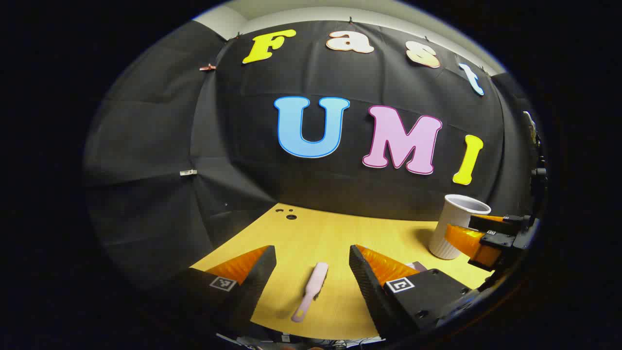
Q1. Compute the norm of the vector from the surface at (x=372, y=163) to the surface at (x=247, y=287).
A1. 70.1 cm

Q2. From the camera's point of view, how much farther is the surface at (x=410, y=243) than the surface at (x=247, y=287)?
A2. 43.5 cm

Q3. what depth is the surface at (x=372, y=163) at
A3. 67.1 cm

Q4. How far off is the surface at (x=329, y=165) from the surface at (x=202, y=148)?
A4. 64.6 cm

Q5. From the viewpoint of this shot, is the surface at (x=329, y=165) under 40 cm away? Answer yes or no.
A5. No

Q6. Tell me the distance from the viewpoint to the surface at (x=202, y=148).
A6. 63.3 cm

Q7. From where this photo was taken, how far away is the surface at (x=241, y=236)?
A7. 52.0 cm

Q8. How far is the surface at (x=260, y=66) from me, looking through this camera?
A8. 63.2 cm

